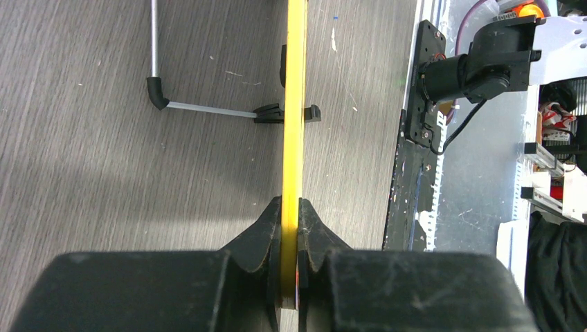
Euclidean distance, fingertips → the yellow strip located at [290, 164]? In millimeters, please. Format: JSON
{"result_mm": 52}
